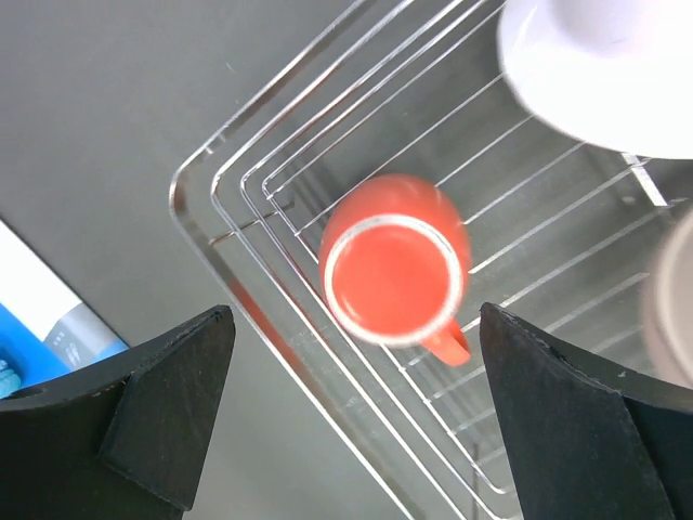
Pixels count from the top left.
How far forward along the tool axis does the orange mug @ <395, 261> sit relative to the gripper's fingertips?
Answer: Measured along the approach axis, the fingertips are short of the orange mug @ <395, 261> by 3.0 centimeters.
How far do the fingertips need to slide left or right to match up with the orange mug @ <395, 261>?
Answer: I need to move sideways to line up with the orange mug @ <395, 261>, and the move is 1.7 centimeters to the right.
